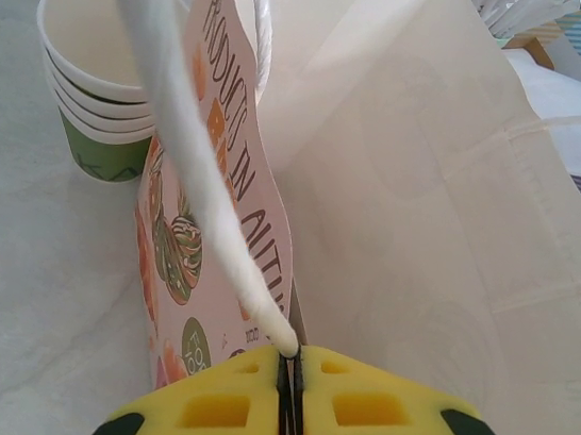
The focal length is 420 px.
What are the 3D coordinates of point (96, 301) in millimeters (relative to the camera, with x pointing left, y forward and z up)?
(149, 319, -65)

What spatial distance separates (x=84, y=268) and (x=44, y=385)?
0.281 feet

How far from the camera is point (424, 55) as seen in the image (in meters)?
0.205

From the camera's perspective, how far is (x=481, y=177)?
201 millimetres

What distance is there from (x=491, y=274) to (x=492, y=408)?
0.190 ft

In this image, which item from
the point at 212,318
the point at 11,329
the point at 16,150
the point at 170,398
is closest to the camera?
the point at 170,398

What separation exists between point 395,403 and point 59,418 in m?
0.298

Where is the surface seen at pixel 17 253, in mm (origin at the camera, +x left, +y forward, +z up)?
(204, 308, -27)

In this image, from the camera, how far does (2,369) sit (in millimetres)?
281

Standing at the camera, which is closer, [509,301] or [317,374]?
[317,374]

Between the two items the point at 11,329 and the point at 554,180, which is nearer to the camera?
the point at 554,180

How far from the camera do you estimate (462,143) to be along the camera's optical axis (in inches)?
8.17

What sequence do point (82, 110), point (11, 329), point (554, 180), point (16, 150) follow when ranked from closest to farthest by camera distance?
point (554, 180)
point (82, 110)
point (11, 329)
point (16, 150)

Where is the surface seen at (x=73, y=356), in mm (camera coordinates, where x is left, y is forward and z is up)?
(157, 301, -101)

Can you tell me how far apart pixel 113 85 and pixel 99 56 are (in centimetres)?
9.5

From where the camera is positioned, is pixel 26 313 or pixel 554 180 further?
pixel 26 313

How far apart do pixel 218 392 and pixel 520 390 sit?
0.499 feet

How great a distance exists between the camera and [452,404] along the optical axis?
66 millimetres

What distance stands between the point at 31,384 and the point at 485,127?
32.5 cm

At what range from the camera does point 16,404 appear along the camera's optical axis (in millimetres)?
278

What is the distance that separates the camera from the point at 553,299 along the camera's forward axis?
16.8cm

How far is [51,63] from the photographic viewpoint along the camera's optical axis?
0.223 meters

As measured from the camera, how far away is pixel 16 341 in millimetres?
290
